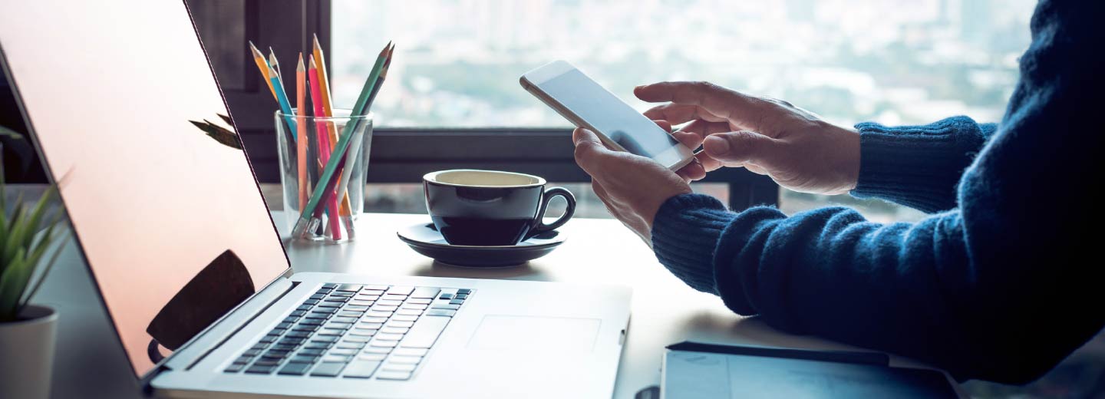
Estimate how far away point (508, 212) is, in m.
0.81
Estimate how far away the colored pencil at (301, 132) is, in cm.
91.2
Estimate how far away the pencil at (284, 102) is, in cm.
91.2
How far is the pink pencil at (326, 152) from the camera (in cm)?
91.9
